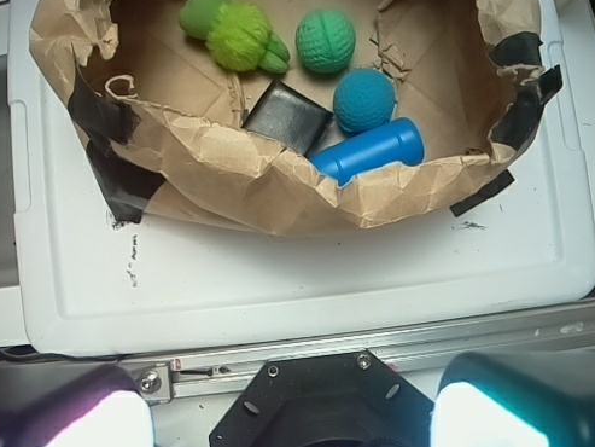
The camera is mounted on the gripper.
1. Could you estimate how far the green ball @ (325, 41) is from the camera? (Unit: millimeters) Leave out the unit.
263
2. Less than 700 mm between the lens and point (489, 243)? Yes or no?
Yes.
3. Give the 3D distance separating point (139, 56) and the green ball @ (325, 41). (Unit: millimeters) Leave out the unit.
136
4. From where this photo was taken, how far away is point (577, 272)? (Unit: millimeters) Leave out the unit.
286
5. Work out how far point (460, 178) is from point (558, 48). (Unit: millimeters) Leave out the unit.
206
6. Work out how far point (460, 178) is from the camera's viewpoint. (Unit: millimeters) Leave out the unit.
183
